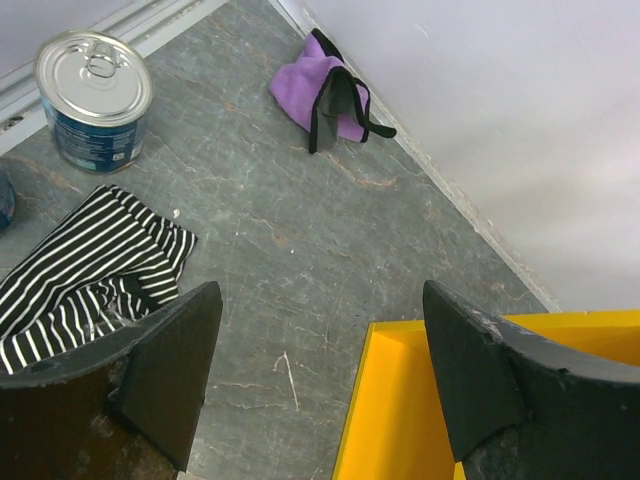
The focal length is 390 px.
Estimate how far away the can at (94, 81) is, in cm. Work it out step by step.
Physical size: about 12.9 cm
Endpoints: (81, 30), (118, 170)
Size in pixels = sqrt((118 - 81)^2 + (170 - 30)^2) = 145 px
Depth = focal length * physical size / size in pixels = 390 * 12.9 / 145 = 34.7 cm
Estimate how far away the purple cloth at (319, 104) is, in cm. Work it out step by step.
Physical size: about 9.8 cm
Endpoints: (295, 120), (358, 79)
Size in pixels = sqrt((358 - 295)^2 + (120 - 79)^2) = 75 px
Depth = focal length * physical size / size in pixels = 390 * 9.8 / 75 = 51.0 cm
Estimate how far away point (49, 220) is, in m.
0.37
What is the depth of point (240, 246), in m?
0.46
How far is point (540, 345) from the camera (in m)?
0.09
